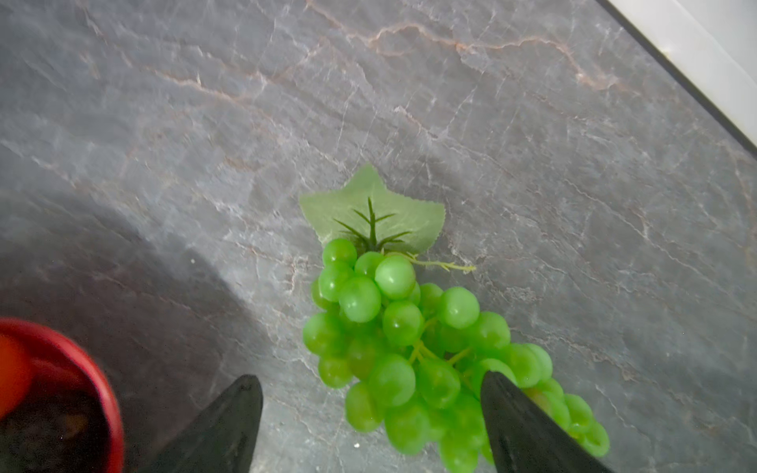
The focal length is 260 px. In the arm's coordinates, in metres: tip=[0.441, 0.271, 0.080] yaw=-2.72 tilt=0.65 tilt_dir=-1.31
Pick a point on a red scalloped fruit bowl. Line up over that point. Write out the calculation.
Red scalloped fruit bowl: at (67, 370)
Where the gripper would land: (365, 381)
Gap right in the picture ≈ -0.125 m
Gap up in the picture ≈ 0.000 m
Picture right, in the arm's axes = (cos(yaw), sin(yaw)) = (cos(-2.72), sin(-2.72)) = (-0.912, -0.409)
Picture up, in the arm's axes = (-sin(yaw), cos(yaw)) = (0.409, -0.912)
Move = gap right * picture right + gap up * picture up = -0.125 * (-0.912, -0.409) + 0.000 * (0.409, -0.912) = (0.114, 0.051) m
New position = tip + move = (0.441, 0.271) + (0.114, 0.051) = (0.555, 0.322) m
Distance to move = sqrt(0.114^2 + 0.051^2) = 0.125 m
Already lined up (within 0.02 m)? 0.125 >= 0.02, so no
